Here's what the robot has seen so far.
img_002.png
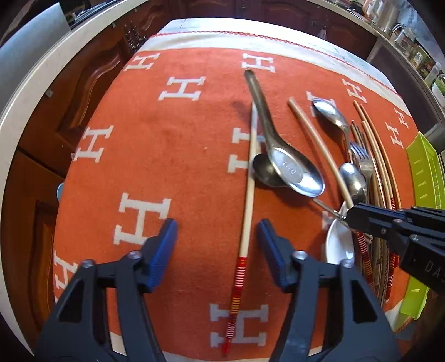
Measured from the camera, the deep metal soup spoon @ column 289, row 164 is 13.4 centimetres away.
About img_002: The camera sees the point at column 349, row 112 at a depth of 17.4 centimetres.
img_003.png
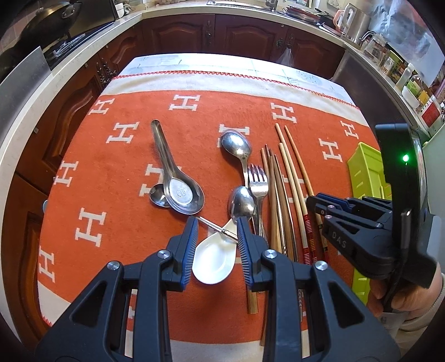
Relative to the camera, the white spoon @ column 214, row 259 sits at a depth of 15.4 centimetres.
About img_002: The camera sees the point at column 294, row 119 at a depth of 16.2 centimetres.
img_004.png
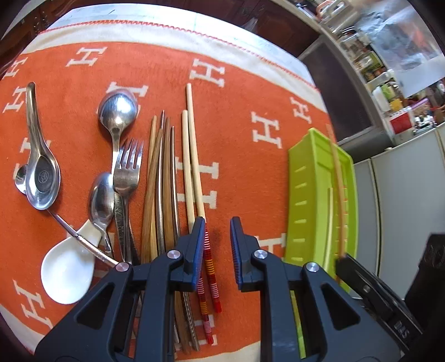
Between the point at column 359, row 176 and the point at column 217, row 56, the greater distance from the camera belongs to the point at column 359, row 176.
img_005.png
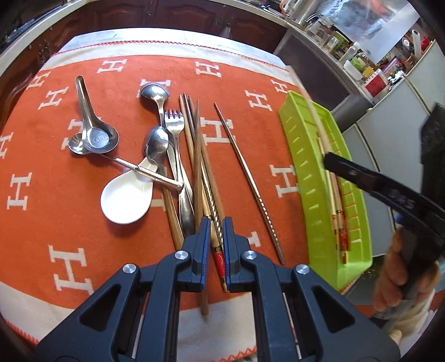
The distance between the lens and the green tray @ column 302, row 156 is 21.6 centimetres.
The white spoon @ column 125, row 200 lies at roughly 12.8 centimetres from the camera.
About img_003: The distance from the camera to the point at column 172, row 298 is 14.2 centimetres.
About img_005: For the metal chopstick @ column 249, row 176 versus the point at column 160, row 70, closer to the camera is the metal chopstick @ column 249, row 176.
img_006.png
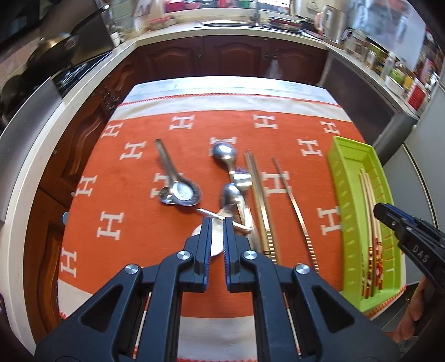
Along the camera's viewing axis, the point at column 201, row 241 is 9.1 centimetres out.
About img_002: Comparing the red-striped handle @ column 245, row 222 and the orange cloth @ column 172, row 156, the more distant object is the orange cloth.
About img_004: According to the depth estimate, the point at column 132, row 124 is 14.2 centimetres from the camera.
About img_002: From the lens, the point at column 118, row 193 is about 13.3 centimetres away.
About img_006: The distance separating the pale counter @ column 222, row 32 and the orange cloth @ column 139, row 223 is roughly 90.2 centimetres.
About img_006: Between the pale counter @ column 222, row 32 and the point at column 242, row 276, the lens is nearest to the point at column 242, row 276.
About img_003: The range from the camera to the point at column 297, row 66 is 76.5 centimetres.
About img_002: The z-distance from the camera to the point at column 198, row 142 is 15.1 centimetres.
